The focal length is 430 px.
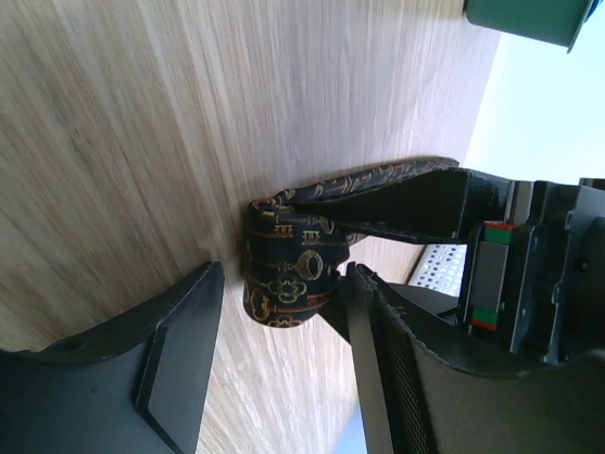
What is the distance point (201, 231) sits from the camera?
137 millimetres

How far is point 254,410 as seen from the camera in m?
0.25

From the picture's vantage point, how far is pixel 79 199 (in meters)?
0.09

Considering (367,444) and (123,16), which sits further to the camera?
(367,444)

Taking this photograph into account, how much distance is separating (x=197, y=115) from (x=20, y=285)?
0.195 feet

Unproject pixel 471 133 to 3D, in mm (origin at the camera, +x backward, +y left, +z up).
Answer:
(-691, -273, 152)

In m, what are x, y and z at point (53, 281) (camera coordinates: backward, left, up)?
(-0.094, 0.056, -0.012)

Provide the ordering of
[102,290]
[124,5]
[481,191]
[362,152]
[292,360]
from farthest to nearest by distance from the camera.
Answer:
[292,360] > [362,152] > [481,191] > [102,290] > [124,5]

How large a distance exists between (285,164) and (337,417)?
45.8 cm

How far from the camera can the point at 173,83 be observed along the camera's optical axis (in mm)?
103

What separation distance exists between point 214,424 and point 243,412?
1.30 inches

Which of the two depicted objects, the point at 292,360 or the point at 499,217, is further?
the point at 292,360

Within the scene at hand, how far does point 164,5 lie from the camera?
0.09 m

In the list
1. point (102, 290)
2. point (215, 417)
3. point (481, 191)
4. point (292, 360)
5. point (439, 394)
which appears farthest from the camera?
point (292, 360)

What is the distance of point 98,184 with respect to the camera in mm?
95

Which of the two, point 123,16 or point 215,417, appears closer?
point 123,16

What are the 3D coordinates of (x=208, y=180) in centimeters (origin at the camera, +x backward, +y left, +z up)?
(-13.0, 2.9, 1.4)

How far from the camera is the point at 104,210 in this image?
9.9 centimetres

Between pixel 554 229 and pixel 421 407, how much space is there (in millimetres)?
78

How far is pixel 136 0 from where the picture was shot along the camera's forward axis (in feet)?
0.28

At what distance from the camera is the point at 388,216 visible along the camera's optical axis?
14.2cm

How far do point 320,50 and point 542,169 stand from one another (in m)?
0.71

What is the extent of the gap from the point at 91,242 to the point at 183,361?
0.04 metres
